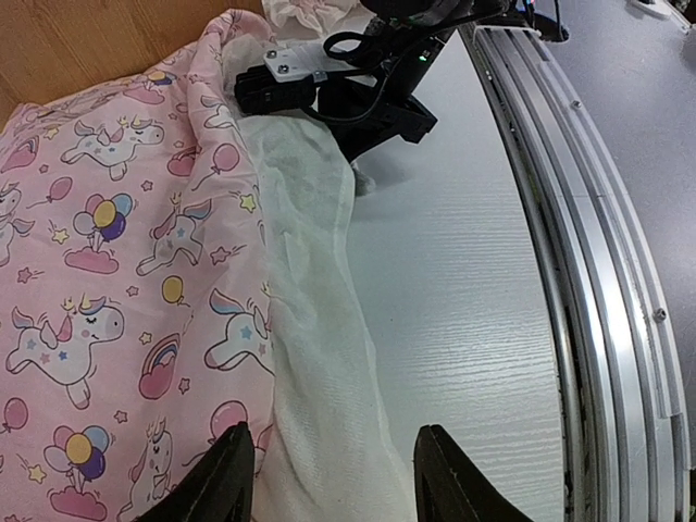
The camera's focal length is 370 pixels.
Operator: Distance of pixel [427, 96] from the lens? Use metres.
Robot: The distance between the lens and pixel [427, 96] is 0.378 metres.
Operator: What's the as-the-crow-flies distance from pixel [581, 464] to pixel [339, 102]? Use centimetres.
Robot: Straight-line distance, pixel [581, 464] to pixel [339, 102]: 32.1 centimetres.
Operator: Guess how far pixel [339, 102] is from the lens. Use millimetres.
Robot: Pixel [339, 102] sits 246 millimetres from the camera.
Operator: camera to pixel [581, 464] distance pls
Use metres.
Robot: Looking through the camera, pixel [581, 464] is about 0.205 metres away.
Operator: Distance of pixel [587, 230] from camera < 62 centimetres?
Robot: Yes
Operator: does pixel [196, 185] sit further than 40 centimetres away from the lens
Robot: No
